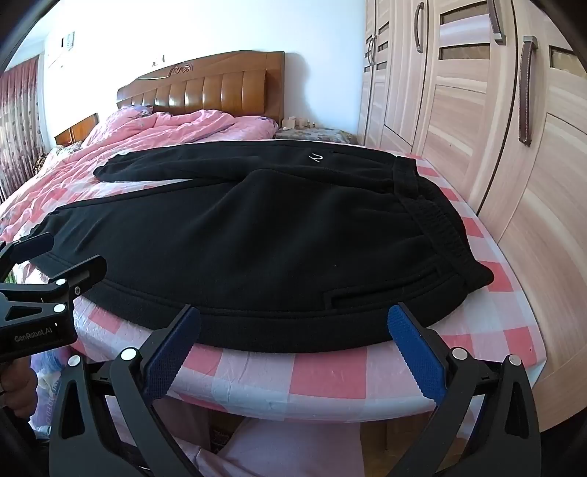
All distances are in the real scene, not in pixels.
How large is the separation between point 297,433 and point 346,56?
1967 millimetres

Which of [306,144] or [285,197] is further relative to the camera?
[306,144]

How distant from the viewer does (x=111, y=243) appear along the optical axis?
0.248 m

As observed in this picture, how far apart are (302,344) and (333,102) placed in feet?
5.977

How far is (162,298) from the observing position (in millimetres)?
190

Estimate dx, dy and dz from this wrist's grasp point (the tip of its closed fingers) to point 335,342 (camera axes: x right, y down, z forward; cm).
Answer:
(3.0, 4.0, 3.3)

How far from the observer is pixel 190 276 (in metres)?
0.210

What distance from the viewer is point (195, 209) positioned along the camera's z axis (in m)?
0.299

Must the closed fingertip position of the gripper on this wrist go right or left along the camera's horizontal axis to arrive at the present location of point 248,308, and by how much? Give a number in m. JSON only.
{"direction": "left", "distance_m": 0.041}

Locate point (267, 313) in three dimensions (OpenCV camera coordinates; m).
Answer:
(-0.023, 0.057, 0.180)

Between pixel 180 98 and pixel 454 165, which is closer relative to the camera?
pixel 454 165

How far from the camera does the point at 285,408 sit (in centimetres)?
13.2

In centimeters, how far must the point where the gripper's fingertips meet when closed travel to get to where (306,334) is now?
5.1

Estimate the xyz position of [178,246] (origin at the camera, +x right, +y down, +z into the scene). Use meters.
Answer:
(-0.139, 0.003, 0.243)

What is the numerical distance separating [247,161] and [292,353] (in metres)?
0.299

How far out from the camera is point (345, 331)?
0.167 metres

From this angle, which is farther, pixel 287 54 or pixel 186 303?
pixel 287 54

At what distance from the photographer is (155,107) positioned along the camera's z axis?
145.4 centimetres

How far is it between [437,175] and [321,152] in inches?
11.23

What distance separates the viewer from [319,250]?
231mm

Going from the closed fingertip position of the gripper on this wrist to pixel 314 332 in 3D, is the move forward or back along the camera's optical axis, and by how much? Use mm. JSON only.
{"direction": "forward", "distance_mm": 39}

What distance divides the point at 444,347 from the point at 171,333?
0.110 meters

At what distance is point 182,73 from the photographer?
1313 mm

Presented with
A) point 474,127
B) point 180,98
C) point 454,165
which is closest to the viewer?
point 474,127

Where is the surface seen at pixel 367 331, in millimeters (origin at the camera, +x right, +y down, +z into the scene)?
(57, 69, 165)

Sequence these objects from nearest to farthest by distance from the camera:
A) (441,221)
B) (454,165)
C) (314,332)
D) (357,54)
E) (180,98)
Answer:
(314,332) < (441,221) < (454,165) < (357,54) < (180,98)

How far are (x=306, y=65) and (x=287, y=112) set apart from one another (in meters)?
0.436
